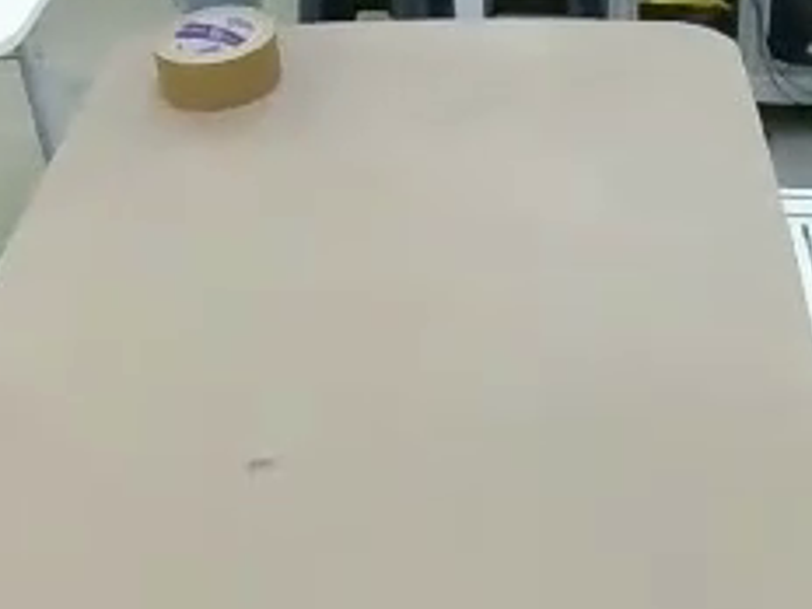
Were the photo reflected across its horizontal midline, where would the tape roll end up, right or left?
left
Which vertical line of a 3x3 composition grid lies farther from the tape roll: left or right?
right
